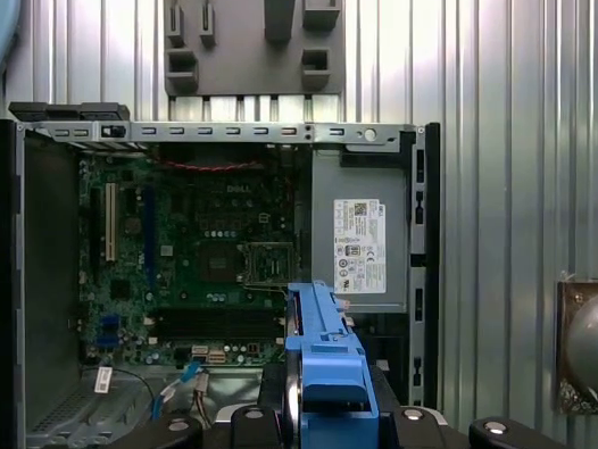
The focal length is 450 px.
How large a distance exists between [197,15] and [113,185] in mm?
217

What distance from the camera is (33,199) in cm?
37.0

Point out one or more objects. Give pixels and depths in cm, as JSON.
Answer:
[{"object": "disk", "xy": [323, 375], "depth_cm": 12.3}]

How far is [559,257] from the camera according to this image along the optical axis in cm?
54.8

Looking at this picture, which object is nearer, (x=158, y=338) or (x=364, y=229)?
(x=364, y=229)

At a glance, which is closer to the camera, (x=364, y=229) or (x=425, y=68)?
(x=364, y=229)

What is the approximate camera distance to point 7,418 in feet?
1.143

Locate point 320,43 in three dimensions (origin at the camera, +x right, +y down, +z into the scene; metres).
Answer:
(0.024, -0.211, 0.520)

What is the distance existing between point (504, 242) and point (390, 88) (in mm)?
229

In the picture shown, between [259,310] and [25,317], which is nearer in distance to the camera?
[25,317]

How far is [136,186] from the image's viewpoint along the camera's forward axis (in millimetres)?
500

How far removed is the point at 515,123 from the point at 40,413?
591mm

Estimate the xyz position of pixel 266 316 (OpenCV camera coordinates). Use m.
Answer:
(-0.037, 0.104, 0.508)

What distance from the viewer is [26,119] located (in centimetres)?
36.7

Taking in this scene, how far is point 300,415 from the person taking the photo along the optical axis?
0.118 metres

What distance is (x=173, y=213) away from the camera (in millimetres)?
503

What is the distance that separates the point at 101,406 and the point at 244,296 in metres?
0.182

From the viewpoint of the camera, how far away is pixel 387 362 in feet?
1.246
